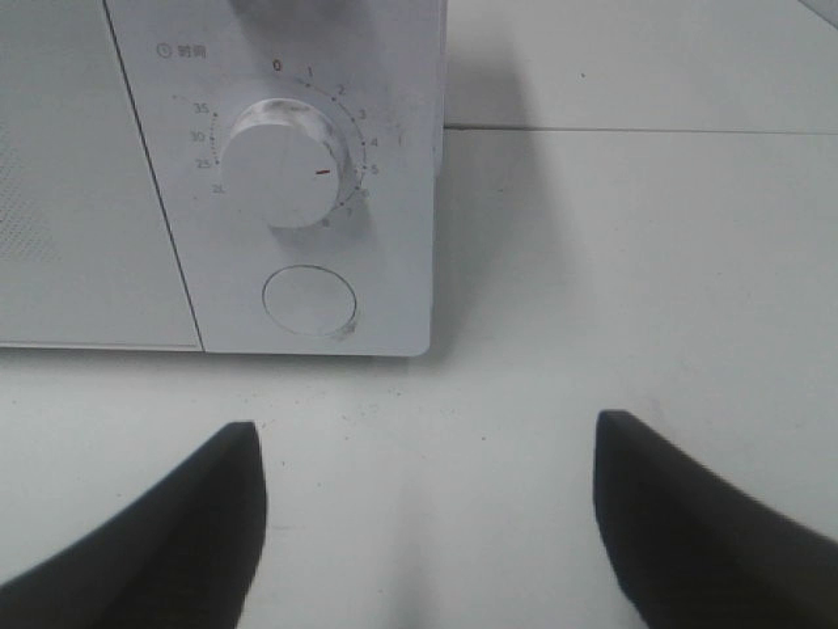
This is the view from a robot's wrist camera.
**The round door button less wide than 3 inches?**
yep

